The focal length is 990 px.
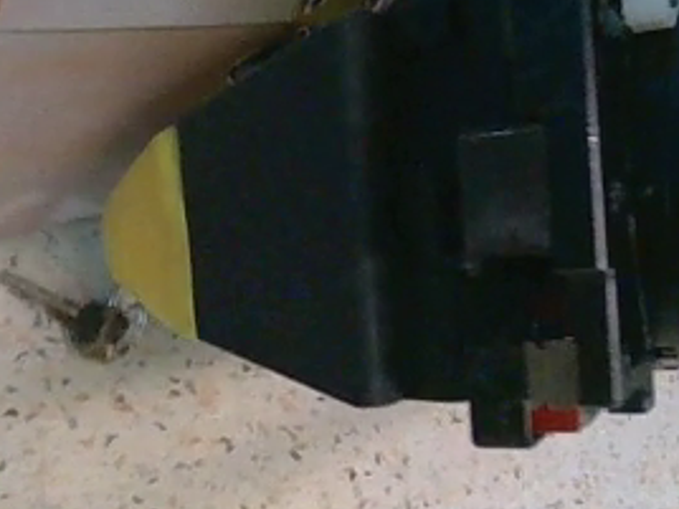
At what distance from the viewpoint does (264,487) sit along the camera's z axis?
0.21 m

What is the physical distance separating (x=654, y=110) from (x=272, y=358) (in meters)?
0.07

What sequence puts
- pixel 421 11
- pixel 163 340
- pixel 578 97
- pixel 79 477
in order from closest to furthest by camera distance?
pixel 578 97 < pixel 421 11 < pixel 79 477 < pixel 163 340

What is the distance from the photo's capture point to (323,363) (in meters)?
0.15

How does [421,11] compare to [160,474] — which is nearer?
[421,11]

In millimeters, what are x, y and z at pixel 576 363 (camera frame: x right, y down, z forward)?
(30, 14, 123)

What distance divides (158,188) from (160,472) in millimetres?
67

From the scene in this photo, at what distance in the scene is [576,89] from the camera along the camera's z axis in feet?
0.39

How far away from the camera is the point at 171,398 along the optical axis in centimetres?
21.3

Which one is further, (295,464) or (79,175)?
(295,464)

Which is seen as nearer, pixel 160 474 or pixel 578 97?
pixel 578 97

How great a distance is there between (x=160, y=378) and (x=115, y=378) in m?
0.01

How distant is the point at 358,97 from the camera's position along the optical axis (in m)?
0.15

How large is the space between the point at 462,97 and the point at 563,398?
48mm

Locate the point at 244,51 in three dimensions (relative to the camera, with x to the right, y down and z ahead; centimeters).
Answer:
(-1.8, -3.8, 18.6)

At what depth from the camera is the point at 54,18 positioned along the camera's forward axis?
0.15m

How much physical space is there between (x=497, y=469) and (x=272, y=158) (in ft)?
0.44

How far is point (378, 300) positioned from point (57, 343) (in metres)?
0.09

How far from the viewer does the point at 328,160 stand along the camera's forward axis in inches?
5.88

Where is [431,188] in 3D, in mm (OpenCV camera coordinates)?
(14, -10, 149)

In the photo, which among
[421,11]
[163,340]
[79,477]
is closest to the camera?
[421,11]

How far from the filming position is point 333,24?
0.15m

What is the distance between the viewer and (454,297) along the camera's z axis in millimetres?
147
